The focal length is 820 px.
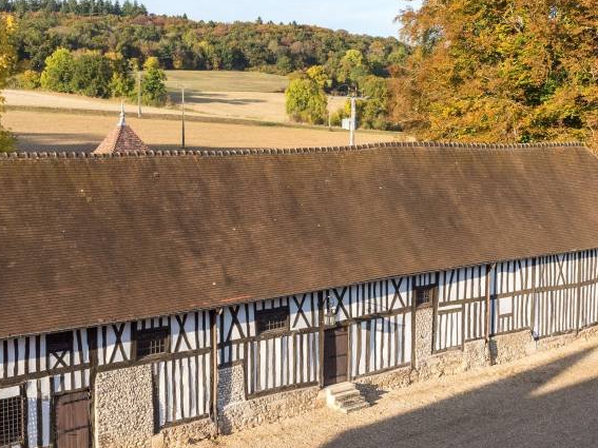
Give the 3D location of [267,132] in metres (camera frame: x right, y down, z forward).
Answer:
(-2.52, -7.44, 65.87)

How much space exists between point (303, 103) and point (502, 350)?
191ft

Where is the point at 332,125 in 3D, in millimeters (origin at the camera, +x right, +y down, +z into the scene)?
(3131, -9019, 74598)

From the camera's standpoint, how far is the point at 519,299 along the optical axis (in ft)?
66.1

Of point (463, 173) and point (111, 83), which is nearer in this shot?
point (463, 173)

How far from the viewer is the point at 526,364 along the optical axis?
2004 cm

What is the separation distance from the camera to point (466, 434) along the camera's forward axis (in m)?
15.6

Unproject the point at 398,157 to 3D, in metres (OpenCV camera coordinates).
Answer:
(2.57, -1.72, 21.04)

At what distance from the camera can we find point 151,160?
56.5 feet

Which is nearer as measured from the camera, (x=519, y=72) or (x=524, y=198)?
(x=524, y=198)

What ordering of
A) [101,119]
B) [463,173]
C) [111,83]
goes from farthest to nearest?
[111,83]
[101,119]
[463,173]

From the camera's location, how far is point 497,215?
2062 cm

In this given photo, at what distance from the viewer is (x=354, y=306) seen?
55.9 ft

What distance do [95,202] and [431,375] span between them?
8454mm

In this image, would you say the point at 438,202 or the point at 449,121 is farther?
the point at 449,121

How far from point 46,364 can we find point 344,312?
6.15 meters

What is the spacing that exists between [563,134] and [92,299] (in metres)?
20.5

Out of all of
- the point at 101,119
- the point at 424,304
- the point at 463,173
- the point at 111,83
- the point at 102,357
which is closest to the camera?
the point at 102,357

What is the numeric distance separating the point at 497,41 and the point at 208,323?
19.0 metres

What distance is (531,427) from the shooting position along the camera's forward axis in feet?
52.5

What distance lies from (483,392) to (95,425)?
850 centimetres

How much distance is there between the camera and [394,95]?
33.5m

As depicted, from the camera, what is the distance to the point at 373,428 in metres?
15.9
